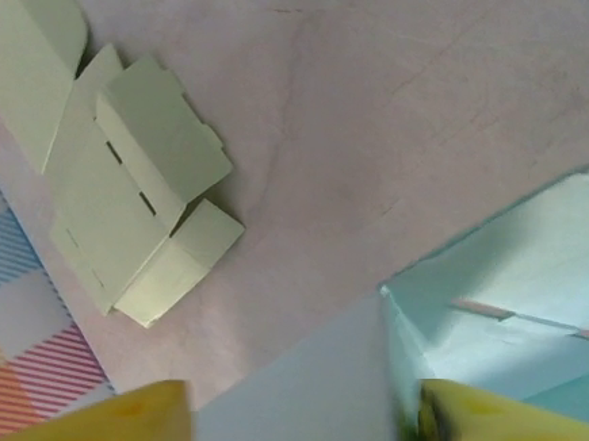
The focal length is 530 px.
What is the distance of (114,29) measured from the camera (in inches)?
14.47

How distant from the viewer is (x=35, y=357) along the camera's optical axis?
671 millimetres

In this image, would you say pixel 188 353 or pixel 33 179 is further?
pixel 33 179

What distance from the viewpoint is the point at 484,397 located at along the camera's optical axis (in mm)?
83

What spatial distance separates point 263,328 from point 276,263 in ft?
0.215

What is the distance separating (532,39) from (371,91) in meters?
0.077

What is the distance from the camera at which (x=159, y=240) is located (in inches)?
15.08

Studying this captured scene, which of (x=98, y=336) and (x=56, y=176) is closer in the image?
(x=56, y=176)

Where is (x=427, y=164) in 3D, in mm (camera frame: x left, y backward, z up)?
(-63, -251, 27)

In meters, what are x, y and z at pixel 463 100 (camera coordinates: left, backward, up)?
(-0.072, -0.226, 0.051)

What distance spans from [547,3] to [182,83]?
225mm

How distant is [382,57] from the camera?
9.58 inches

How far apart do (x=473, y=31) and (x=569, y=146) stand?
0.059m

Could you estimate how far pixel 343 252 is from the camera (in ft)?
1.016

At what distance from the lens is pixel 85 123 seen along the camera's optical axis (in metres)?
0.398

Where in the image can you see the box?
[569, 272]

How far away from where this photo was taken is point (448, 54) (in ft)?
0.731

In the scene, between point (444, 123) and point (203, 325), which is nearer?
point (444, 123)
